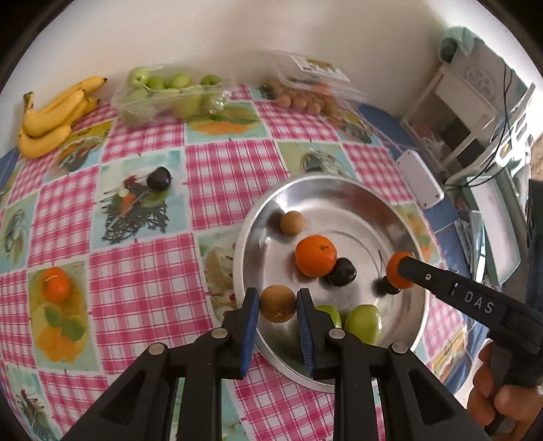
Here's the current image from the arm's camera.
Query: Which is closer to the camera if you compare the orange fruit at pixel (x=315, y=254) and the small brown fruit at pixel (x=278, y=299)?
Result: small brown fruit
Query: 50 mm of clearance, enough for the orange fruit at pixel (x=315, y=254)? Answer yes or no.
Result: yes
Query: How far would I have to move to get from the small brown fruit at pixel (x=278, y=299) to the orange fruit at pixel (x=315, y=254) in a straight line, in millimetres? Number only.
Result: 77
